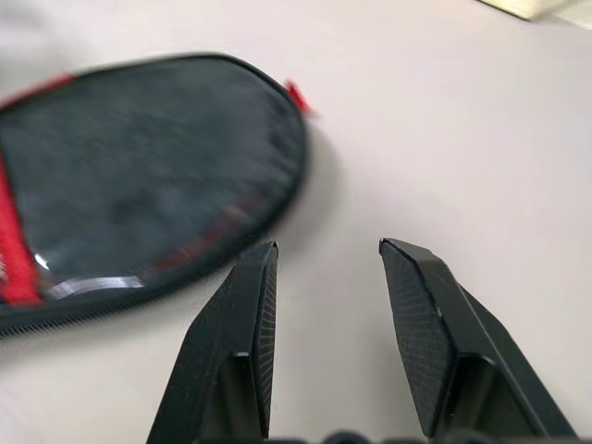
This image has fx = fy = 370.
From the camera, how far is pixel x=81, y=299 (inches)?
roughly 5.4 inches
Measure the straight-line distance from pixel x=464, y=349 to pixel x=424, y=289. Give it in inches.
roughly 0.6 inches
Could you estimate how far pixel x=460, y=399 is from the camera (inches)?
roughly 2.5 inches
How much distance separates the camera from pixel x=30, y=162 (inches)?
roughly 7.4 inches
